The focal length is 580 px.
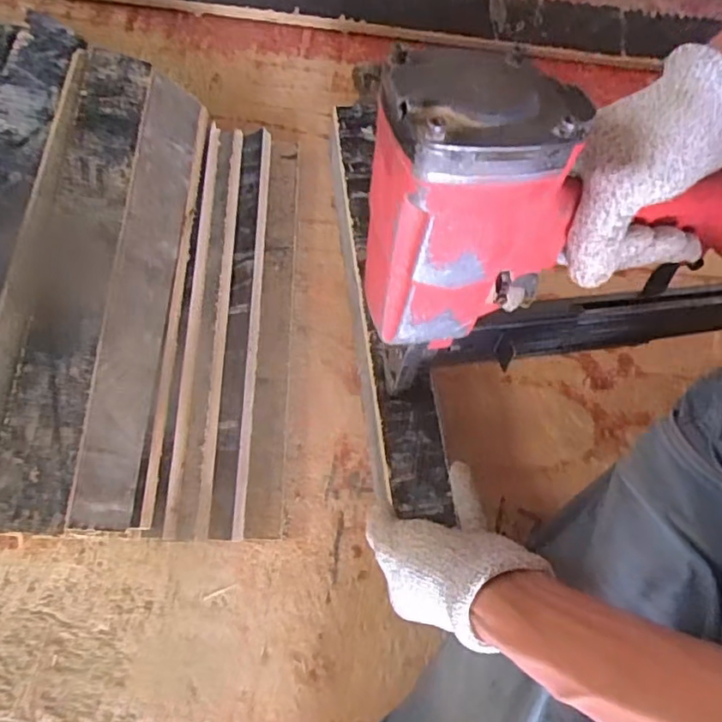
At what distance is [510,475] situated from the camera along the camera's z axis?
499mm

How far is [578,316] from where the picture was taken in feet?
1.362

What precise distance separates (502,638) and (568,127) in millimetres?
255

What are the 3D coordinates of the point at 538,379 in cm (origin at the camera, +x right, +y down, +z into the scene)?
(16.1, 1.7, 52.6)

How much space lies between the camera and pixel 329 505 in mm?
486

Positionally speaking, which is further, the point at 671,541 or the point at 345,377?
the point at 345,377

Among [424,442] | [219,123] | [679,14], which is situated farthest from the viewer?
[679,14]

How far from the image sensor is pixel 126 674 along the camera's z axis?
0.445m

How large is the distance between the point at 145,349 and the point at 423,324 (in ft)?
0.763

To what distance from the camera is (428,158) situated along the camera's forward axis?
22.8 cm

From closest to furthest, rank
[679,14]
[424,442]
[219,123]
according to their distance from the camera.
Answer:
[424,442] → [219,123] → [679,14]

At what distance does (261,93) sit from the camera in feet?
1.954

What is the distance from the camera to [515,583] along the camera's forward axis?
329 mm

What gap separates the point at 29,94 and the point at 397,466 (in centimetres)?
39.9

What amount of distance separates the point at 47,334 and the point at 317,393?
21.5 centimetres

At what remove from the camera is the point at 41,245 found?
1.338 ft

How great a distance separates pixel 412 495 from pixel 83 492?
0.232 m

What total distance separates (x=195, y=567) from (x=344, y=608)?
12.6 cm

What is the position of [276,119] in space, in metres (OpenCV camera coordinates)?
(-0.085, -0.244, 0.584)

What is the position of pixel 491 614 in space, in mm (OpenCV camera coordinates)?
(72, 139, 317)

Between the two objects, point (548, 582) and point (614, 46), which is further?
point (614, 46)

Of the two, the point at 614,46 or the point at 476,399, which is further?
the point at 614,46

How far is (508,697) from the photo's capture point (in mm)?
373
